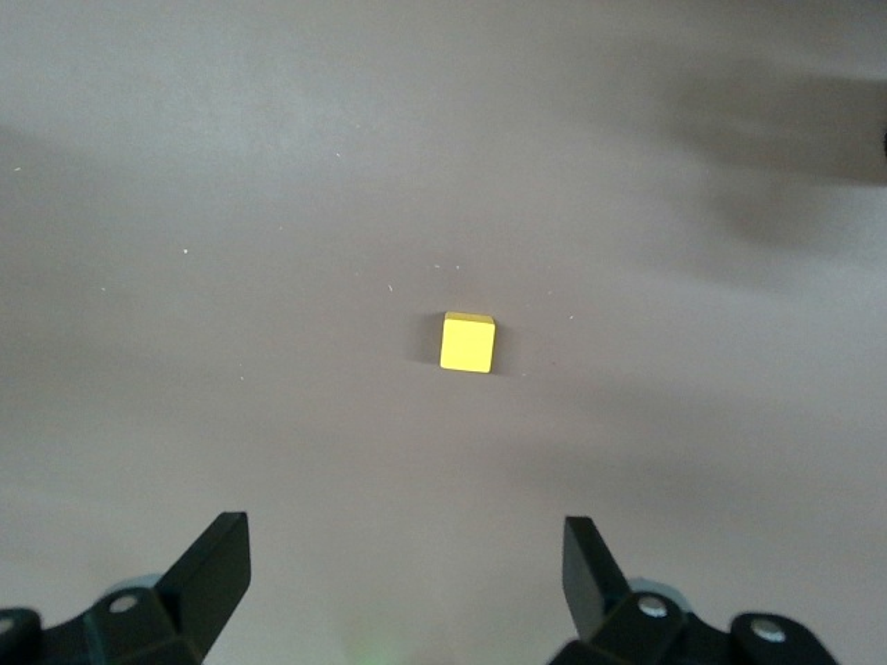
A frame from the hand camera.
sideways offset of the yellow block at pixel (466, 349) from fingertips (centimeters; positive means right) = +3.3
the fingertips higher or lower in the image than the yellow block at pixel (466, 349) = lower
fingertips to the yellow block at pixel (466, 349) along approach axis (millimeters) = 368
